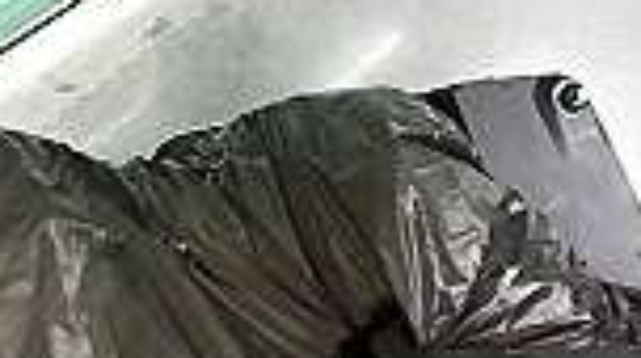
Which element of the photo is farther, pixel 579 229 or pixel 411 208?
pixel 579 229

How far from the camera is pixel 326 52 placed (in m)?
0.838

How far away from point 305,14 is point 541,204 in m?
0.599

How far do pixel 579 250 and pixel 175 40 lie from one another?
2.535 feet

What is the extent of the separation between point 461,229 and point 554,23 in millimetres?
1076

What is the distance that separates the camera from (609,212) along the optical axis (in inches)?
22.48

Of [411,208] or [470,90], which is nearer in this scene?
[411,208]

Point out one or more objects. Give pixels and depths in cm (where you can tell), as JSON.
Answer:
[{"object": "trash bag", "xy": [272, 216]}, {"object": "floor", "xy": [301, 48], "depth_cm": 82.2}]

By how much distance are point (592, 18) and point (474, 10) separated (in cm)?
32.2

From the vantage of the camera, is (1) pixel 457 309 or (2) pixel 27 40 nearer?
(1) pixel 457 309

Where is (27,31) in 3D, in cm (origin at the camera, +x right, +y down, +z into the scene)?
(-51.8, -26.1, 65.9)

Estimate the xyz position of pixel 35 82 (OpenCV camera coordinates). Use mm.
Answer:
(-515, -176, 675)

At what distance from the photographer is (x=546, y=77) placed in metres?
0.590

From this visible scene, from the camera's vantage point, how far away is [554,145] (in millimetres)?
579

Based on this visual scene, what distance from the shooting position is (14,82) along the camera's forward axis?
2.176 ft

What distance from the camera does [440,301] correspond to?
12.4cm

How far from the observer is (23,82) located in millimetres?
667

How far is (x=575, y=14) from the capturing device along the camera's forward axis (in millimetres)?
985
